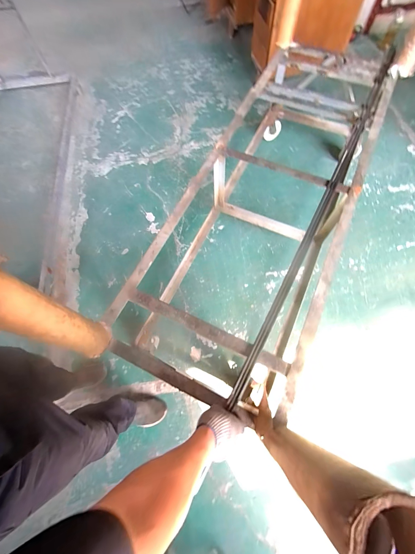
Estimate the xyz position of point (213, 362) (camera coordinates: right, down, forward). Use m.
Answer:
(0.031, 0.435, 1.274)

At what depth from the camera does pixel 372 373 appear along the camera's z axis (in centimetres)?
122.2

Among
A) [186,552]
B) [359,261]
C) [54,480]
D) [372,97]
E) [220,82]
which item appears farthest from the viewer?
[220,82]

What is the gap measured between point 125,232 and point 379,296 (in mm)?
1537

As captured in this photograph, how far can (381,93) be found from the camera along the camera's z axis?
1.182 metres

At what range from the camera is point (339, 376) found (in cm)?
126.3

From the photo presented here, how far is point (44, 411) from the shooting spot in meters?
0.609

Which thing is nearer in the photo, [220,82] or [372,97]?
[372,97]

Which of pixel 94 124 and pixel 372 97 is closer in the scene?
pixel 372 97

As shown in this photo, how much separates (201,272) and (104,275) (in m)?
0.575

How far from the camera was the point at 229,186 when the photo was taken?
1428mm

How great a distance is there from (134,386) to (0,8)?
2.558 meters

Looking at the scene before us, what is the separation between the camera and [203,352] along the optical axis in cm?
128.2

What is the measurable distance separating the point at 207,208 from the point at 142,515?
1568 mm

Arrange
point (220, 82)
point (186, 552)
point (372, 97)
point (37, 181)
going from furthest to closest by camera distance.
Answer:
point (220, 82), point (37, 181), point (372, 97), point (186, 552)

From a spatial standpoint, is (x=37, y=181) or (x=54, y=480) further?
(x=37, y=181)

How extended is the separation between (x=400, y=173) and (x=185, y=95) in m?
1.726

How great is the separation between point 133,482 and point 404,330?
146.1 cm

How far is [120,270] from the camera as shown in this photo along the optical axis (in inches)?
58.50

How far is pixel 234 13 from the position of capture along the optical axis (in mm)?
2030

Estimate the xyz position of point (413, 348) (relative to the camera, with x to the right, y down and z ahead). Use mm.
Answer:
(1056, 367, 1285)

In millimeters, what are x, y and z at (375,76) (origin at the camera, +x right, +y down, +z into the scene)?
(825, -990, 1216)

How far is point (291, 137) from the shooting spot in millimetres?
1759
